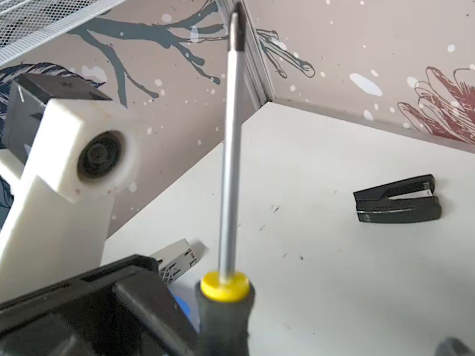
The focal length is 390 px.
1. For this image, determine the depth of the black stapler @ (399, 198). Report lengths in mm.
The black stapler @ (399, 198) has a depth from the camera of 489 mm.
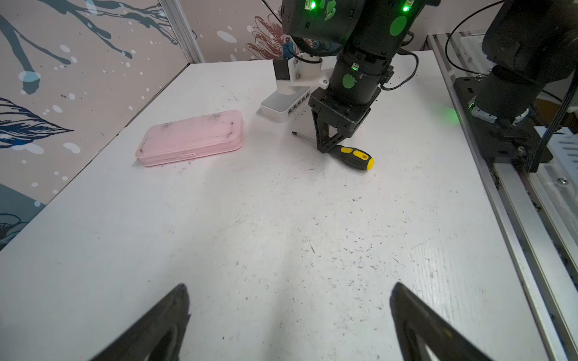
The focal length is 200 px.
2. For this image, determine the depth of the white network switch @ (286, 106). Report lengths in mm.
The white network switch @ (286, 106) has a depth from the camera of 404 mm.
